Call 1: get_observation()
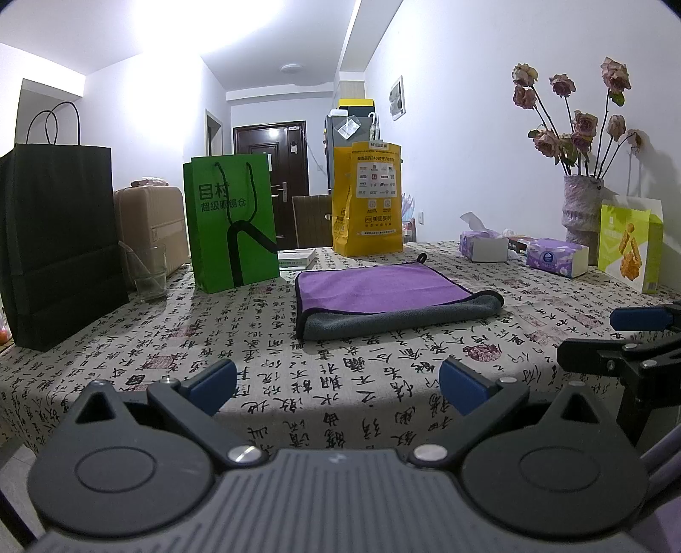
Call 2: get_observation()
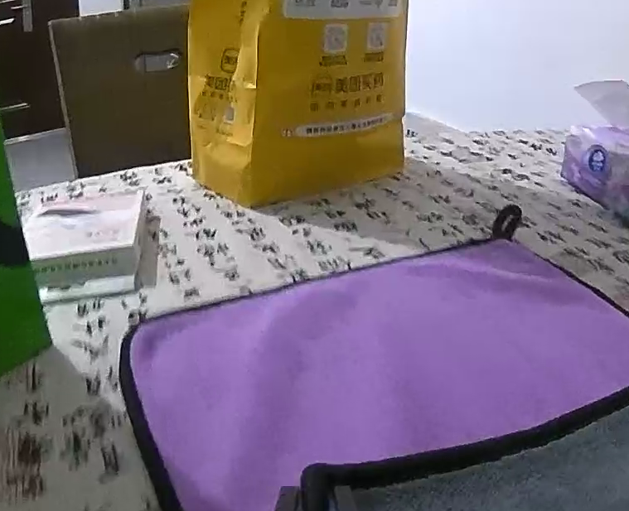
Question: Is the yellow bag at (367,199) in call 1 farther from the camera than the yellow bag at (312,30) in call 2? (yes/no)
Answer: Yes.

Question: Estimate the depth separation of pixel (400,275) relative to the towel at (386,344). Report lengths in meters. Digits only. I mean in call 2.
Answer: 0.072

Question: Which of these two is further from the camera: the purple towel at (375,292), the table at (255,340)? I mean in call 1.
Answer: purple towel

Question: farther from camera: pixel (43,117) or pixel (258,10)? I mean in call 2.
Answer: pixel (43,117)

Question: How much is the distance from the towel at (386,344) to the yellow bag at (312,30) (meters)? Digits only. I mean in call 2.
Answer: 0.271

